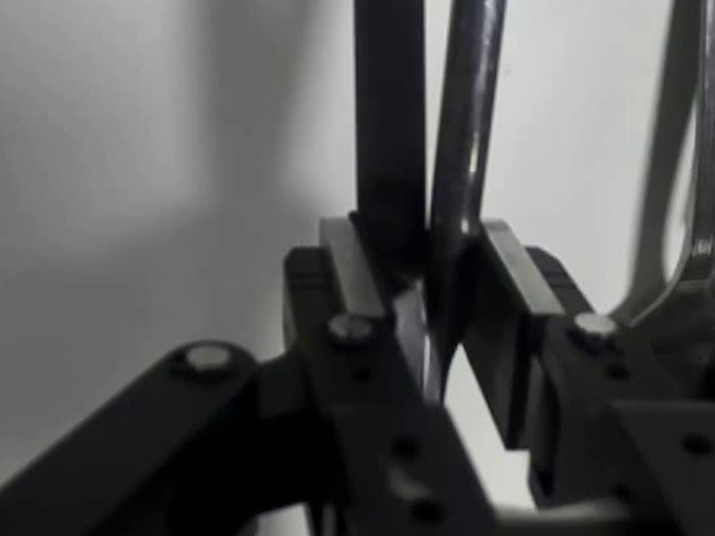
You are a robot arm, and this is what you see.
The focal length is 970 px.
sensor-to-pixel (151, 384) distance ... 116 mm
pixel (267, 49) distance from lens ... 193 mm
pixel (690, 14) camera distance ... 206 mm
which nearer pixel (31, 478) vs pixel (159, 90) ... pixel (31, 478)
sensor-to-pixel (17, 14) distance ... 181 mm
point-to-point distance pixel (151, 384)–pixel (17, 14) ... 100 mm
